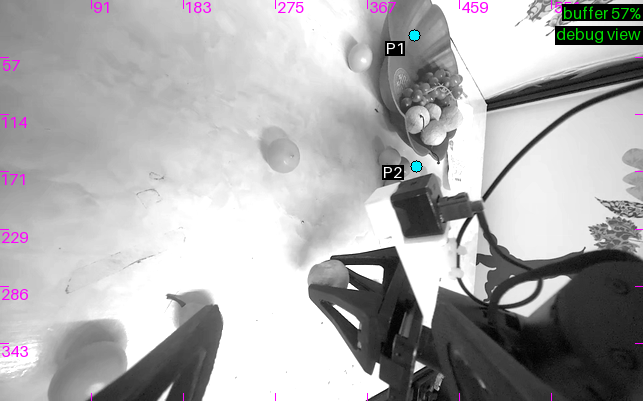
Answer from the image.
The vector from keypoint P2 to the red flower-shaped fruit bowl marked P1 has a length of 21.8 cm.
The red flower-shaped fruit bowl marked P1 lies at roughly 39.6 cm from the camera.
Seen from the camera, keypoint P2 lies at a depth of 43.8 cm.
